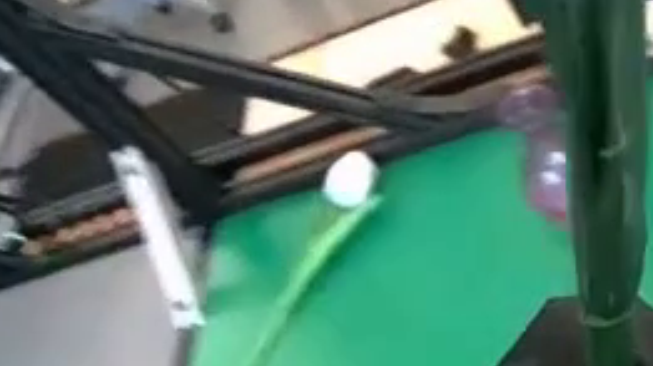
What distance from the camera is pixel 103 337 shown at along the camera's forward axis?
75.9cm

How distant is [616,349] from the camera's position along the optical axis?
0.272 ft

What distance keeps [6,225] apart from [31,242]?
0.028m

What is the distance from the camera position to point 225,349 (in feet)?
2.171

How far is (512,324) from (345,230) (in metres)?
0.167

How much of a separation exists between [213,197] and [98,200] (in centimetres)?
15.8

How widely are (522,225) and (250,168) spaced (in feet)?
0.934

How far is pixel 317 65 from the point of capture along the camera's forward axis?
82.1cm

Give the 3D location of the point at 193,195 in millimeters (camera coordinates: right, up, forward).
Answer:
(-109, -11, 738)

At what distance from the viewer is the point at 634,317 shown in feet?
0.287

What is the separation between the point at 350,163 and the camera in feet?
2.183

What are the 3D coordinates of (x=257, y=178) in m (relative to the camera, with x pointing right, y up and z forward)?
(-0.056, 0.004, 0.747)

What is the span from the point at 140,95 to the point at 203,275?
160 millimetres

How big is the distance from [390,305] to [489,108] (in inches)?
6.87

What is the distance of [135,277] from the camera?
784 mm

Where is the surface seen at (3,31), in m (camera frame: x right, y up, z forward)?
(-0.217, 0.105, 0.623)

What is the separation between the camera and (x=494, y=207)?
0.598m

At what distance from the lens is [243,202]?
0.745 meters
